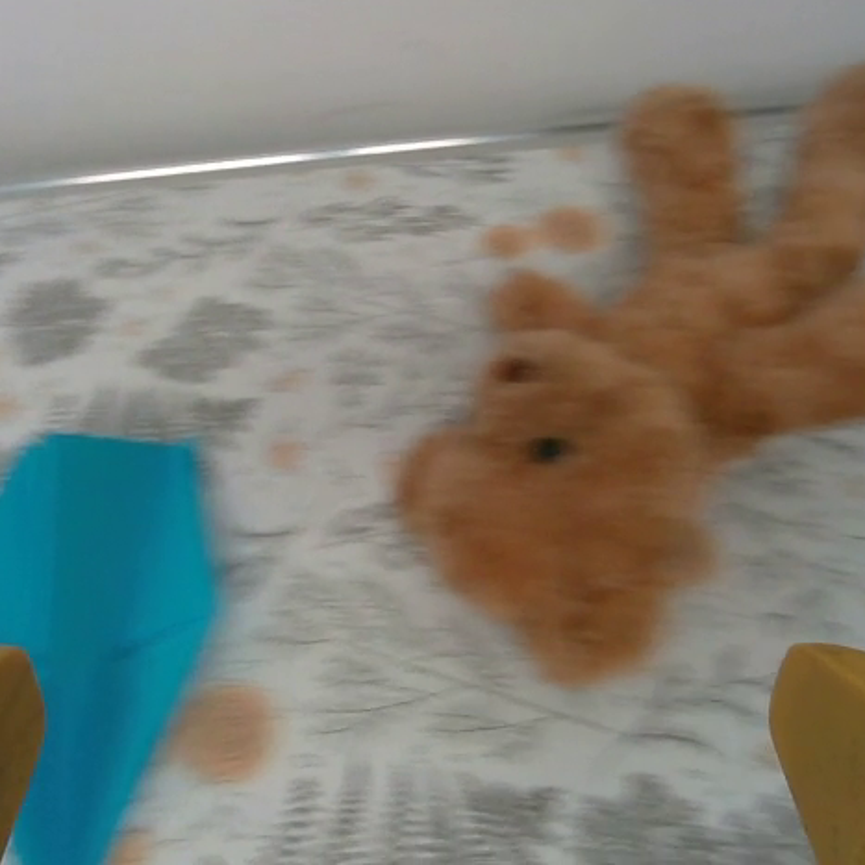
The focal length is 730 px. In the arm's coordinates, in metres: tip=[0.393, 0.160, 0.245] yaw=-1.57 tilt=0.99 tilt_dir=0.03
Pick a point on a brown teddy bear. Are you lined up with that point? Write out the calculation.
Brown teddy bear: pixel (641, 441)
Spot straight below the gripper: (433, 795)
Offset right in the image ≈ 0.082 m
Offset up in the image ≈ 0.112 m
Image right, in the arm's axes = (cos(yaw), sin(yaw)) = (cos(-1.57), sin(-1.57)) = (0.001, -1.000)
Image up, in the arm's axes = (-sin(yaw), cos(yaw)) = (1.000, 0.001)
Move = offset right × image right + offset up × image up = 0.082 × (0.001, -1.000) + 0.112 × (1.000, 0.001) = (0.112, -0.082) m
Target = tip + move = (0.393, 0.160) + (0.112, -0.082) = (0.505, 0.078) m
Distance to move = √(0.112² + (-0.082)²) = 0.139 m
Lined up (within 0.02 m)? 0.139 ≥ 0.02, so no
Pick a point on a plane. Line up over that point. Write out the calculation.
Plane: pixel (87, 625)
Spot straight below the gripper: (433, 795)
Offset right in the image ≈ -0.141 m
Offset up in the image ≈ 0.062 m
Image right, in the arm's axes = (cos(yaw), sin(yaw)) = (cos(-1.57), sin(-1.57)) = (0.001, -1.000)
Image up, in the arm's axes = (-sin(yaw), cos(yaw)) = (1.000, 0.001)
Move = offset right × image right + offset up × image up = -0.141 × (0.001, -1.000) + 0.062 × (1.000, 0.001) = (0.062, 0.141) m
Target = tip + move = (0.393, 0.160) + (0.062, 0.141) = (0.455, 0.301) m
Distance to move = √(0.062² + 0.141²) = 0.154 m
Already lined up (within 0.02 m)? 0.154 ≥ 0.02, so no
